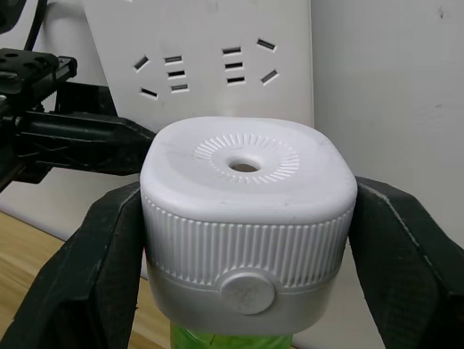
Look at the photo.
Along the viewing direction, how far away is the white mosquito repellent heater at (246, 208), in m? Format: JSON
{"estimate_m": 0.076}

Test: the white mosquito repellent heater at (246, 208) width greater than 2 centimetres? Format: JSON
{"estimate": true}

